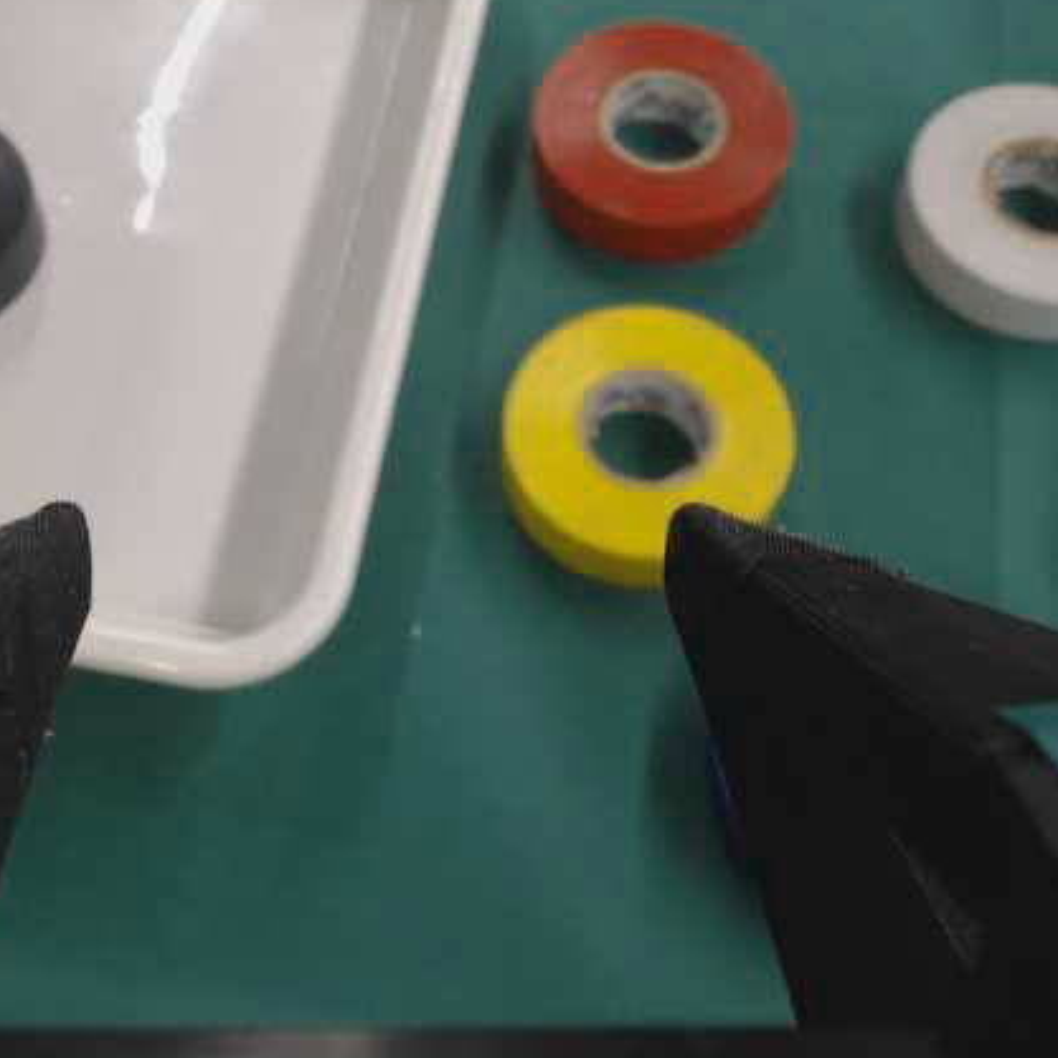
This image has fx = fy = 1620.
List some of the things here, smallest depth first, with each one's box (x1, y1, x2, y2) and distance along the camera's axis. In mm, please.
yellow tape roll: [502, 307, 797, 586], 424 mm
red tape roll: [535, 23, 797, 261], 481 mm

